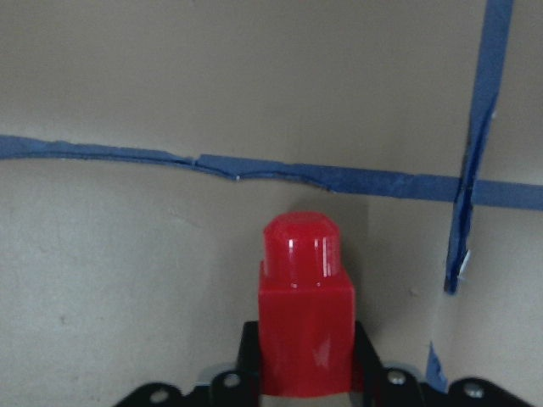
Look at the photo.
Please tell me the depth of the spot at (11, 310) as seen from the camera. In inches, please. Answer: Roughly 6.3 in.
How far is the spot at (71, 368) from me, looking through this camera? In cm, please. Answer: About 16.5 cm.
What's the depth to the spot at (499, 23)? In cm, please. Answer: I'd estimate 14.4 cm.
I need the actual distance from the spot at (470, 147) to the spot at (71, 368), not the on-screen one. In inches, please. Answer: My estimate is 7.3 in.
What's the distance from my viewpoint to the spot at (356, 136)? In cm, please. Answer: Looks like 15.0 cm.
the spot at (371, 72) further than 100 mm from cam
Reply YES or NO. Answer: YES
